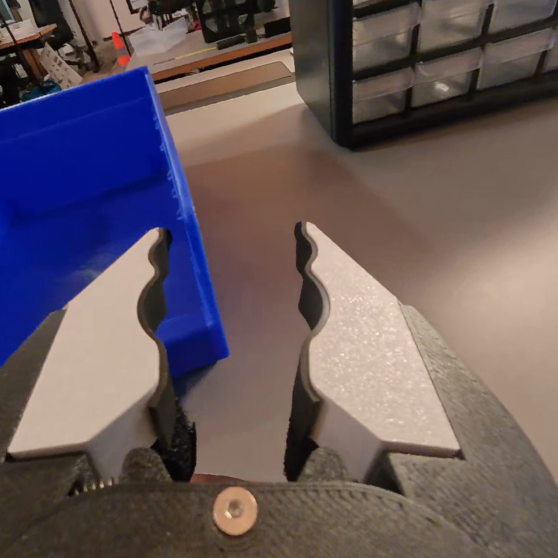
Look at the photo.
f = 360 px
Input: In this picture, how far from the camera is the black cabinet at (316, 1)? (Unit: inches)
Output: 11.7 inches
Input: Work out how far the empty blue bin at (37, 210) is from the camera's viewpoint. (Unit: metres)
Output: 0.362 metres
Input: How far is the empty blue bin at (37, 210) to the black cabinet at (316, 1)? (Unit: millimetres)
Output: 339 millimetres
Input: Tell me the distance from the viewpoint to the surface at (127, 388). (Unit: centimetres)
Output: 7.0 centimetres
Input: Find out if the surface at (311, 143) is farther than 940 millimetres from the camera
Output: nope
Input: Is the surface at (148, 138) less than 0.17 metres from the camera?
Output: nope
